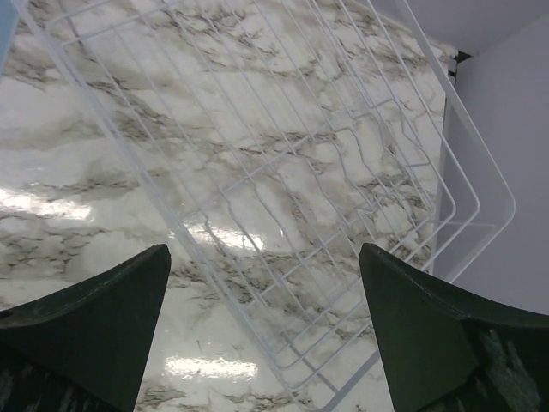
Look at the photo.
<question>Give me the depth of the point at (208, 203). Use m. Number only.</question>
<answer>0.359</answer>
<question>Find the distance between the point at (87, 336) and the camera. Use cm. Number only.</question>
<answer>8.6</answer>
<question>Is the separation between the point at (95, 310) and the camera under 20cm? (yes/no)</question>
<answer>yes</answer>
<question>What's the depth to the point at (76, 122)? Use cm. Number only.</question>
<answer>32.1</answer>
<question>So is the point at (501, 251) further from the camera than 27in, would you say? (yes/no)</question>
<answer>no</answer>
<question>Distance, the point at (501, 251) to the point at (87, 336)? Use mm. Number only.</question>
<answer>470</answer>
